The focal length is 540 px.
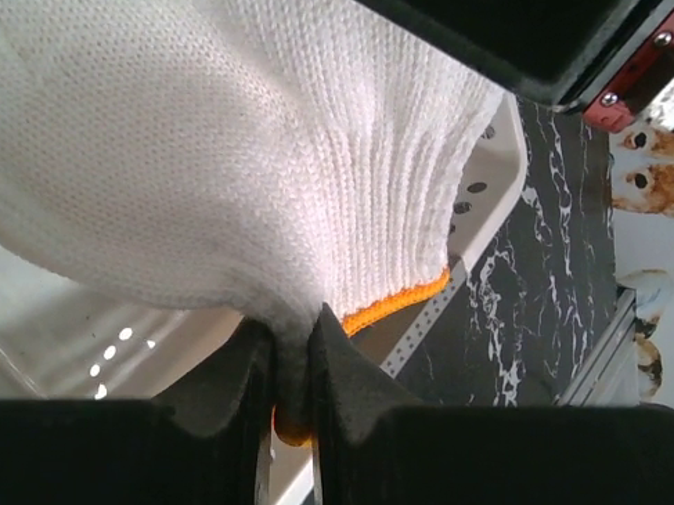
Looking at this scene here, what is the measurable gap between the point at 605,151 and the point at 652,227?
0.494ft

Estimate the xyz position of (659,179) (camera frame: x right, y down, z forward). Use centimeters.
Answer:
(35.3, -8.1, 61.7)

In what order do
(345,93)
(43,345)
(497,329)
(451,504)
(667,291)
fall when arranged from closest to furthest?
(451,504)
(345,93)
(43,345)
(497,329)
(667,291)

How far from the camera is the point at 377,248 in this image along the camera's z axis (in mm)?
150

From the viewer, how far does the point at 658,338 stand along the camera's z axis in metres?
0.71

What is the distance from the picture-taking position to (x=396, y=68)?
0.437 feet

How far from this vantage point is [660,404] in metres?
0.75

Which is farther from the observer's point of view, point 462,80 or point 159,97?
point 462,80

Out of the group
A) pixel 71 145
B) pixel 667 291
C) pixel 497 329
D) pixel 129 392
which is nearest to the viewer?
pixel 71 145

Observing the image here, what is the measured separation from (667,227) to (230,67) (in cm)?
65.4

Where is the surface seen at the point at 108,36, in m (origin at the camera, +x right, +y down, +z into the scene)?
(-0.045, -0.043, 0.104)

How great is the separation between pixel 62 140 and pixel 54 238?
0.02m

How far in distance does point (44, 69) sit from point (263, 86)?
0.149 feet

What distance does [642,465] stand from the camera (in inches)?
1.30

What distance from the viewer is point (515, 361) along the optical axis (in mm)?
470

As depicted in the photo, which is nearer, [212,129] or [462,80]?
[212,129]

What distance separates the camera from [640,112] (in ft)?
0.27

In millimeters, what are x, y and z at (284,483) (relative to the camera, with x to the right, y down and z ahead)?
(-17, 72, 170)

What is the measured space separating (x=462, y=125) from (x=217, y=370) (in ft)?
0.31

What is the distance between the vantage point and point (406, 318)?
0.729 feet

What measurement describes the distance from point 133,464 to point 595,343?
664 mm

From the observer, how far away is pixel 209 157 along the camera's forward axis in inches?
4.60

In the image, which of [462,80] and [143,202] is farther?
[462,80]
